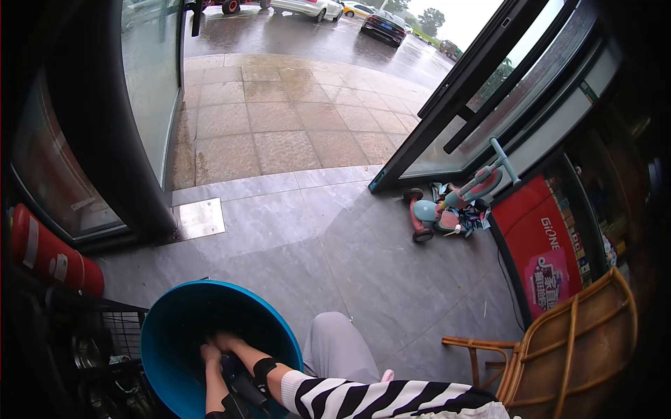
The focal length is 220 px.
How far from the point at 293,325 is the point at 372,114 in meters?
1.51

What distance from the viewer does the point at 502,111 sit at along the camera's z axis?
135.9 centimetres

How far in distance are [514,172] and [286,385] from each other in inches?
37.47

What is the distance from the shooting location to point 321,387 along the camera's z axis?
0.19 meters

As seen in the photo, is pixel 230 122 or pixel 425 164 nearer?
pixel 230 122

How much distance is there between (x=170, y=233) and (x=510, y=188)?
90.15 inches

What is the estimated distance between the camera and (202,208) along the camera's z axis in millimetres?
711

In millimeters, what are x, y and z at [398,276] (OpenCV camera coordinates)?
(274, 276, 876)

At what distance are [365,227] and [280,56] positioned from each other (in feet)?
6.03

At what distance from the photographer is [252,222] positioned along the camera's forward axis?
0.77 m

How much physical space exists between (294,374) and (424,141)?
0.85 metres

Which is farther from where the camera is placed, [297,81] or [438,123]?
[297,81]

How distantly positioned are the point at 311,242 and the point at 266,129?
0.67 metres

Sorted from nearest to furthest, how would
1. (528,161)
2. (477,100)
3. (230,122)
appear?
(477,100), (230,122), (528,161)

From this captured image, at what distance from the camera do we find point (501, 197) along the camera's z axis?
1441mm

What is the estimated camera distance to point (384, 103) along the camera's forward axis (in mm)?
1724

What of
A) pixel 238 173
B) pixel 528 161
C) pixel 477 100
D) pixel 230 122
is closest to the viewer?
pixel 477 100

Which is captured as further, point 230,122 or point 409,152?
point 230,122

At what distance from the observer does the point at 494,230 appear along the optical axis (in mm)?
1300

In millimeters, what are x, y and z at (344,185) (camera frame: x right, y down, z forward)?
(43, -131, 1021)

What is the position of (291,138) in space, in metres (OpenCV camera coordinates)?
(-0.231, -0.393, 1.078)

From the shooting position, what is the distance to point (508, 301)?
3.567 ft

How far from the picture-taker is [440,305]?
0.89 m
